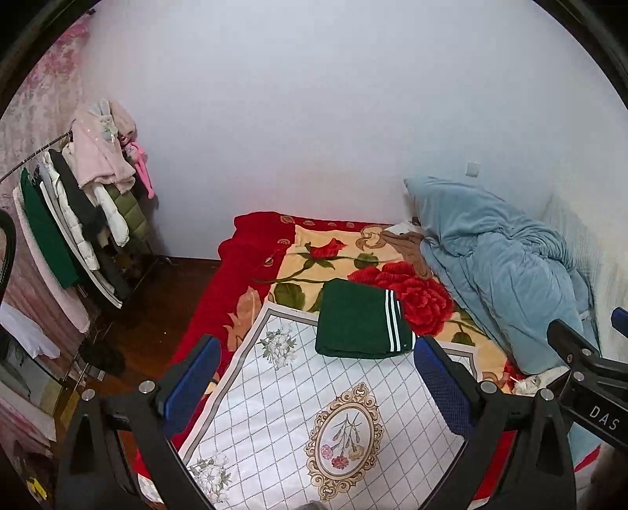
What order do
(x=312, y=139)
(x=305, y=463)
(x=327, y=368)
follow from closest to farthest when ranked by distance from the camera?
(x=305, y=463) < (x=327, y=368) < (x=312, y=139)

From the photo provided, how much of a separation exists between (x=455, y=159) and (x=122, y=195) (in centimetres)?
187.2

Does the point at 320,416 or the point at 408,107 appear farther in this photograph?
the point at 408,107

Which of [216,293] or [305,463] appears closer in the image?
[305,463]

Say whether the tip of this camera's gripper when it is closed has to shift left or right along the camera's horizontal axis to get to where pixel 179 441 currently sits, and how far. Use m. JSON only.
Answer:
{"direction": "left", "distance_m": 0.432}

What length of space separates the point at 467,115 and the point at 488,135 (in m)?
0.175

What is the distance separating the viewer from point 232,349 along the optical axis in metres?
0.798

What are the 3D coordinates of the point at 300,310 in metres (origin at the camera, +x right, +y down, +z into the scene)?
(-0.066, 0.175, 0.951)

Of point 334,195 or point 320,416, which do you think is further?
point 334,195

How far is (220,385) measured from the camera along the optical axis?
690 mm

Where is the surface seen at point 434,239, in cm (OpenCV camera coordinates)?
(56.3, -12.9, 103.9)

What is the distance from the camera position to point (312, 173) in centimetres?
122.8

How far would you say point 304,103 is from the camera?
97.3 cm

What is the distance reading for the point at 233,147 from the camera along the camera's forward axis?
3.764 feet

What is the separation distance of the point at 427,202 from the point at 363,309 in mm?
589

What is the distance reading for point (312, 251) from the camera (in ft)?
3.975

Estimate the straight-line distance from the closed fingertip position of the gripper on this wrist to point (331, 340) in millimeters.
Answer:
690

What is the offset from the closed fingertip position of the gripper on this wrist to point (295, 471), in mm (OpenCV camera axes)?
(-61, 549, 362)

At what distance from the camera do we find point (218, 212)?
1.438 meters

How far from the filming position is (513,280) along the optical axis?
2.312ft

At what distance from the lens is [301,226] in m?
1.359

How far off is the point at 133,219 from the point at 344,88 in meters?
1.353

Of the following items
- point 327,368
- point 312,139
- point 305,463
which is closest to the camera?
point 305,463

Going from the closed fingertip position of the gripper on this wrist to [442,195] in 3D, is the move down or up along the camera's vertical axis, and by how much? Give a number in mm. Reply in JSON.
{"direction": "up", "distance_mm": 362}

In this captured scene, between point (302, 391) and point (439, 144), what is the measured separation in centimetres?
129.9

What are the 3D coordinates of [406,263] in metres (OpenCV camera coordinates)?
(0.452, -0.019, 1.145)

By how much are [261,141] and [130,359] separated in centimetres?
155.6
